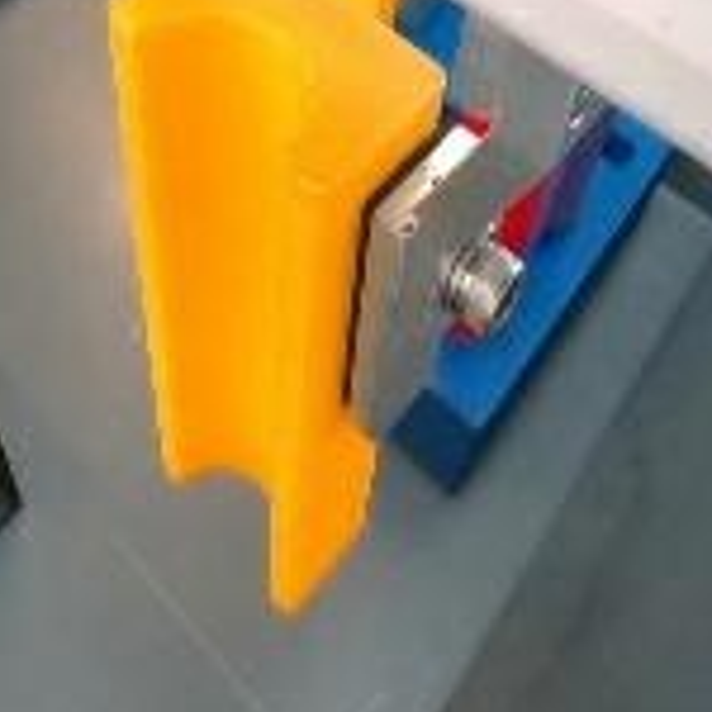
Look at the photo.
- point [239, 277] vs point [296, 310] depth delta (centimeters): 3.2
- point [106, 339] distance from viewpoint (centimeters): 42.0
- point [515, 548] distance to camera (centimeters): 39.7
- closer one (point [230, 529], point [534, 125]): point [534, 125]
